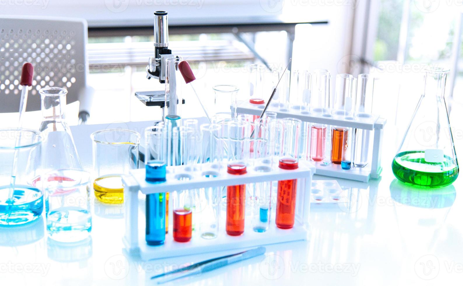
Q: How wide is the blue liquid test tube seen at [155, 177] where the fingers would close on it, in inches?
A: roughly 0.8 in
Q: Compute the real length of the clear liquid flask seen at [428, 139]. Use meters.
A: roughly 0.159 m
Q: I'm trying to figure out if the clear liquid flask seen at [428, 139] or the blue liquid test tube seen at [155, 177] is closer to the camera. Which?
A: the blue liquid test tube
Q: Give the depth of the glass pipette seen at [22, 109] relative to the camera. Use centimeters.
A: roughly 96.0 cm
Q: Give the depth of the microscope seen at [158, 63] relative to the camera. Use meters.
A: roughly 1.071 m
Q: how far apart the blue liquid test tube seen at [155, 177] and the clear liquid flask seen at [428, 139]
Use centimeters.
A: roughly 41.6 cm
